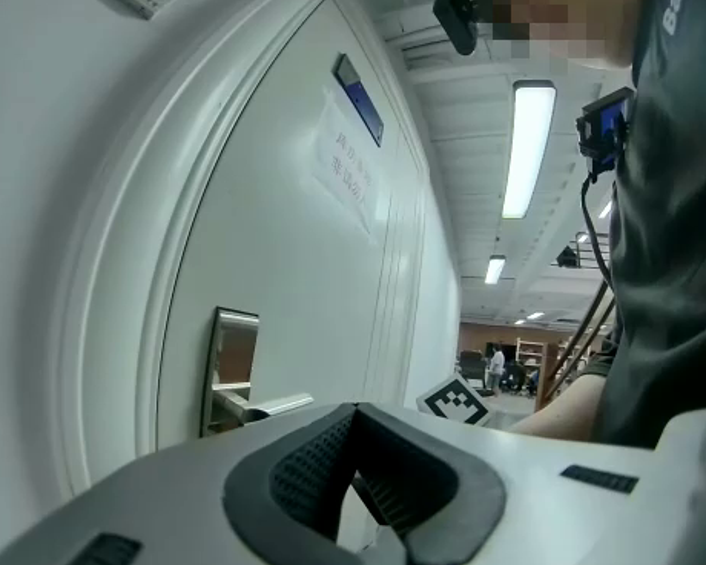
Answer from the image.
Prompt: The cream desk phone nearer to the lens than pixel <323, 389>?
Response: This photo doesn't show any cream desk phone.

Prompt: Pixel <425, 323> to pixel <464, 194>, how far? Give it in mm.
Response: approximately 1377 millimeters

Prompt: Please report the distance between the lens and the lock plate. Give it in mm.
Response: approximately 289 millimeters

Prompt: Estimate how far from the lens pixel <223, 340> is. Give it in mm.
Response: approximately 279 millimeters

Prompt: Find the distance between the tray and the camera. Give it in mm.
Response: No tray in view, so I can't say.

